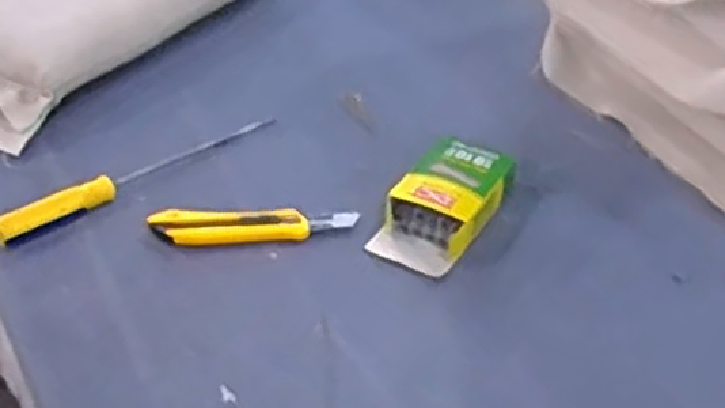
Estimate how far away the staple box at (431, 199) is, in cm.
87.9
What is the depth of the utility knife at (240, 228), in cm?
85.9
